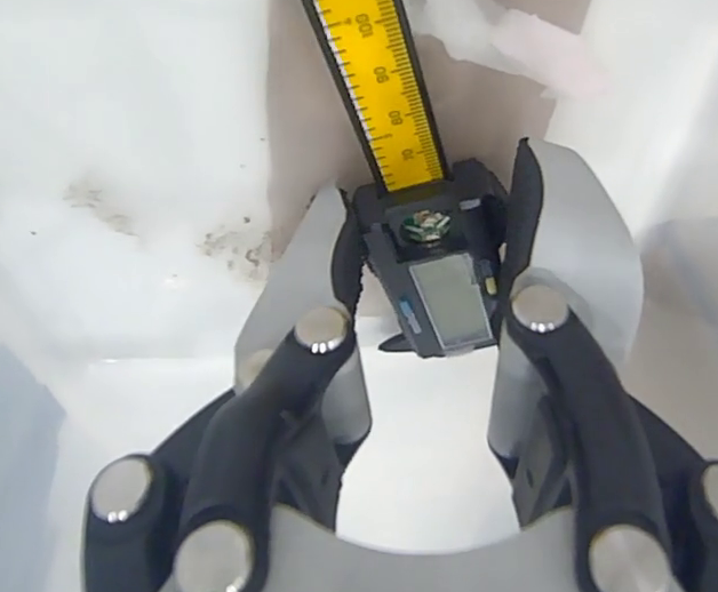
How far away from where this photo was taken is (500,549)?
64mm

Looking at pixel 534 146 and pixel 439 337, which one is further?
pixel 439 337

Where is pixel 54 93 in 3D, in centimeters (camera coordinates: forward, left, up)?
(10.7, 5.9, 3.9)

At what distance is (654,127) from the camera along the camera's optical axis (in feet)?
0.369

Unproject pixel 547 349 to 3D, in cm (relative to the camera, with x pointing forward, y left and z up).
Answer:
(7.9, -2.7, -0.8)

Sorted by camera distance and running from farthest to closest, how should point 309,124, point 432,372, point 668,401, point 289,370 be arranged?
point 432,372, point 668,401, point 309,124, point 289,370

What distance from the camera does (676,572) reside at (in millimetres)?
66

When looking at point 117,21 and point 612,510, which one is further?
point 117,21

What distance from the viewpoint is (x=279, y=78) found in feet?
0.339

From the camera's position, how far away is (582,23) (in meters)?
0.092

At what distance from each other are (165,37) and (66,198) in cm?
5.1

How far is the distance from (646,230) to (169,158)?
4.68 inches

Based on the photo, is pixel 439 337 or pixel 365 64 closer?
pixel 365 64

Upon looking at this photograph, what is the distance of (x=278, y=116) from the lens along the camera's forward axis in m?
0.111

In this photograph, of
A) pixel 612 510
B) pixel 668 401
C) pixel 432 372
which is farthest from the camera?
pixel 432 372

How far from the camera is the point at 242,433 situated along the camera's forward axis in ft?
0.254

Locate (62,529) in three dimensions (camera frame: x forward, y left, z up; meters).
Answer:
(0.172, 0.082, -0.065)

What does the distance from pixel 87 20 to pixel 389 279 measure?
7.6 centimetres

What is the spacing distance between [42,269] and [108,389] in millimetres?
56

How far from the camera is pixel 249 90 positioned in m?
0.106

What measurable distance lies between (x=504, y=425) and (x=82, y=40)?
3.94 inches

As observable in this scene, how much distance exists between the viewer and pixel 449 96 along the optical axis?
10.5cm

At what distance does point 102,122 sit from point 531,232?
0.289ft
